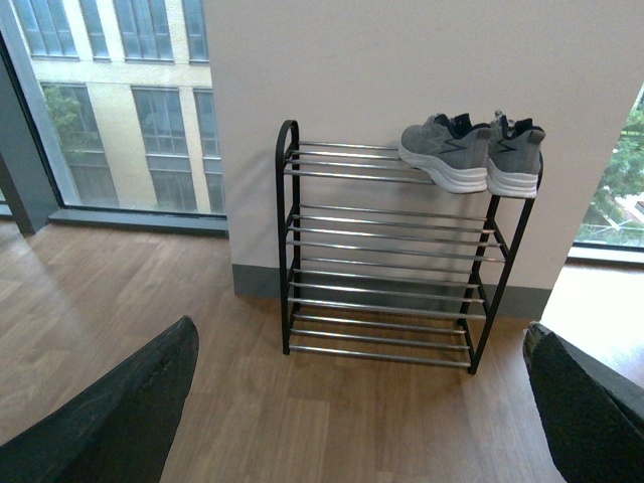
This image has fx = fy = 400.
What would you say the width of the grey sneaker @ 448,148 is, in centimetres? 15.3 cm.
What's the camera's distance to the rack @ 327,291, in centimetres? 108.1 cm.
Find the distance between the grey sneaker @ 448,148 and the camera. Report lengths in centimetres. 63.7 cm.
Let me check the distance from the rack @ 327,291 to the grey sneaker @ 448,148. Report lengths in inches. 21.9 in.
